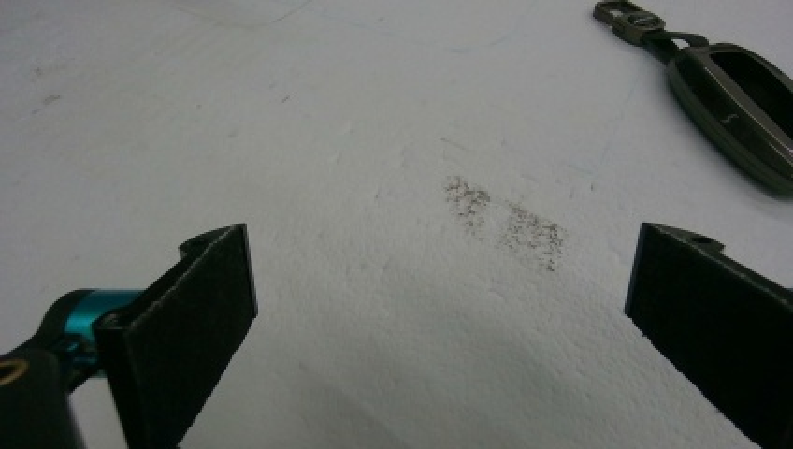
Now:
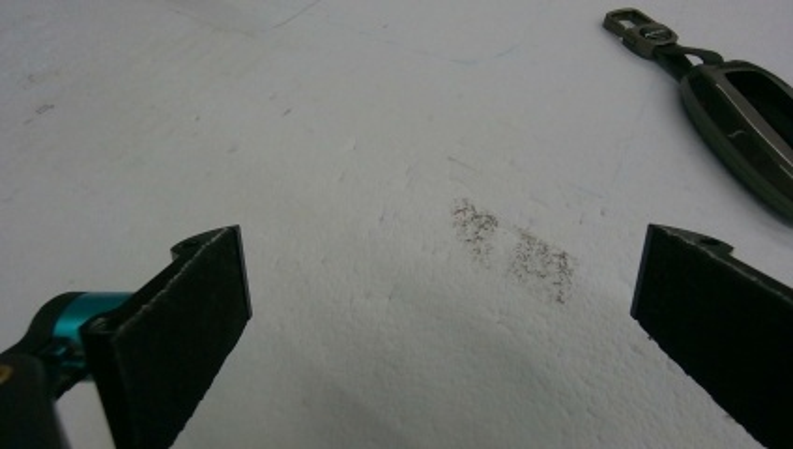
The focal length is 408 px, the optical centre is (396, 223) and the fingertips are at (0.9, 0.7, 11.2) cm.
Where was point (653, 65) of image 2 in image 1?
[642, 51]
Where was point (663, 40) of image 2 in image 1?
[650, 26]
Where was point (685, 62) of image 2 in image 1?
[672, 46]
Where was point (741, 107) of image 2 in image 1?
[726, 86]
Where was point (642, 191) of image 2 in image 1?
[630, 167]
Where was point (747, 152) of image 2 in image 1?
[734, 130]
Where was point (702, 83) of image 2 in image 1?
[688, 65]
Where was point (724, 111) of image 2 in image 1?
[711, 91]
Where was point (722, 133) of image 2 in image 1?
[711, 114]
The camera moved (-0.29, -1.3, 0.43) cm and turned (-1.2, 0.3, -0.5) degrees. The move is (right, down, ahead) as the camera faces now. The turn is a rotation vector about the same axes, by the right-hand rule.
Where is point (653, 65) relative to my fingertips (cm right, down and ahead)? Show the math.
Same point in image 1: (642, 51)
Lens distortion: small
Without the rotation = (642, 51) rotated by (1.2, -0.3, 0.5) degrees = (643, 44)
Parallax in y = 44 - 65 = -21 px
Pixels from centre = 44 - 223 = -179 px
Depth = (focal length * move down - pixels from centre * move ahead) / parallax = (408 * (-1.3) - (-179) * 0.43) / (-21) = (-530.4 - (-76.97)) / (-21) = -453.43 / (-21) = 21.6 cm
Right of the camera: about 13.8 cm
Down from the camera: about -8.5 cm
Offset = (right, down, depth) - fingertips = (13.8, -8.5, 21.6) - (0.9, 0.7, 11.2) = (12.9, -9.2, 10.4) cm
Would the fingertips close on that exact spot? no
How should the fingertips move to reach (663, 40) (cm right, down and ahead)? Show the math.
Same point in image 1: (650, 26)
Lens distortion: small
Without the rotation = (650, 26) rotated by (1.2, -0.3, 0.5) degrees = (651, 18)
Parallax in y = 18 - 40 = -22 px
Pixels from centre = 18 - 223 = -205 px
Depth = (focal length * move down - pixels from centre * move ahead) / parallax = (408 * (-1.3) - (-205) * 0.43) / (-22) = (-530.4 - (-88.15)) / (-22) = -442.25 / (-22) = 20.1 cm
Right of the camera: about 13.3 cm
Down from the camera: about -9.2 cm
Offset = (right, down, depth) - fingertips = (13.3, -9.2, 20.1) - (0.9, 0.7, 11.2) = (12.4, -9.9, 8.9) cm
Would the fingertips close on that exact spot? no
